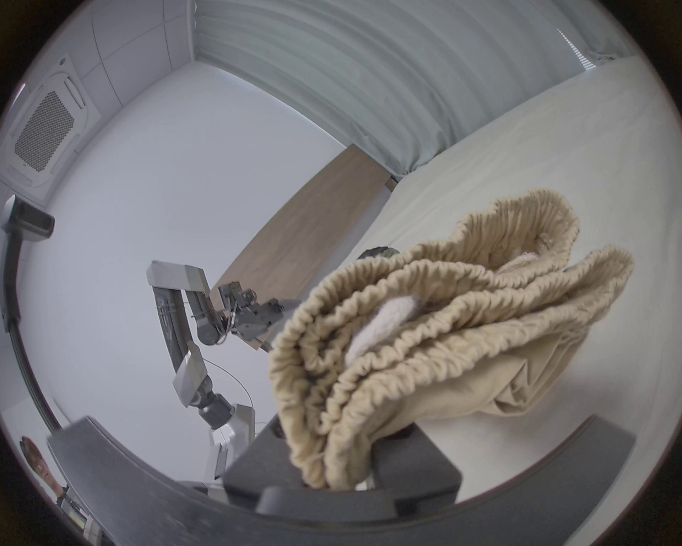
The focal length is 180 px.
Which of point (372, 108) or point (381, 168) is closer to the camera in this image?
point (372, 108)

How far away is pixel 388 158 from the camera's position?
1205mm

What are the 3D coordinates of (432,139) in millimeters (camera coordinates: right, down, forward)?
(558, -816, 892)

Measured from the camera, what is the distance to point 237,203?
97.5cm

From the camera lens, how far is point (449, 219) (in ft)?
1.450

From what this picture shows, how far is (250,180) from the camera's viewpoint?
3.326 ft

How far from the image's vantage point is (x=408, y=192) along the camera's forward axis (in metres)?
0.921

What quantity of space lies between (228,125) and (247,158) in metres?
0.371

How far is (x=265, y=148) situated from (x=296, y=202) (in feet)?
1.610

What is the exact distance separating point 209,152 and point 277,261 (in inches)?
35.96

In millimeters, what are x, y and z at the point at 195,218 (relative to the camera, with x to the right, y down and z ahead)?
(-843, -323, 880)

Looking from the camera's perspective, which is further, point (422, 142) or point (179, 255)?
point (422, 142)

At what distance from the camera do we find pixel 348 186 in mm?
1179

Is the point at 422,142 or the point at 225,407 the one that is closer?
the point at 225,407

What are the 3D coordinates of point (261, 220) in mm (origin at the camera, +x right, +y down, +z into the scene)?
(-466, -312, 1015)

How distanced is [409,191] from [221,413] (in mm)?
1204

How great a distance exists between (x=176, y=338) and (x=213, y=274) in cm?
66.0

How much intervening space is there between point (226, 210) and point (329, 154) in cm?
82.4

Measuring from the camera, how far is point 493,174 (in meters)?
0.373

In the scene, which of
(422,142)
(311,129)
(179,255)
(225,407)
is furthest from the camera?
(311,129)

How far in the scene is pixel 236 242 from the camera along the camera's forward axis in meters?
0.953

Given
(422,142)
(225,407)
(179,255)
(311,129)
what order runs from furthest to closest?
(311,129) → (422,142) → (179,255) → (225,407)

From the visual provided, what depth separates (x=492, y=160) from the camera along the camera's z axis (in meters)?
0.409
